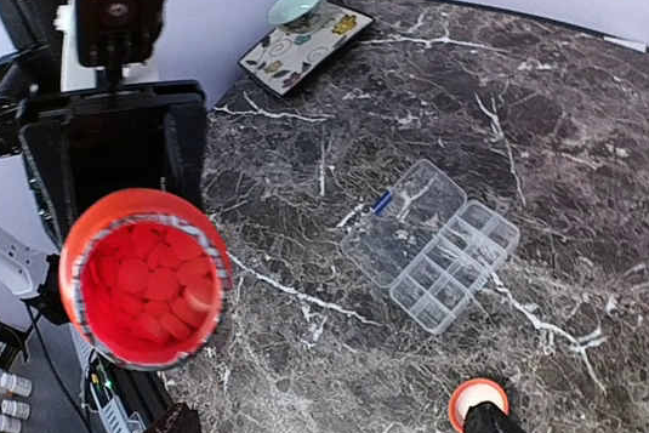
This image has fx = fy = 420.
(1) Toward the lid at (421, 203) in the image: is the patterned plate at (282, 58) moved up or down?
Solution: down
(2) In the frame, is the patterned plate at (282, 58) to the right or to the left of the lid?
Solution: left
(3) Thinking about the patterned plate at (282, 58), would the lid need to go farther away from the camera or closer to the camera to end up in the same spot?
Solution: farther
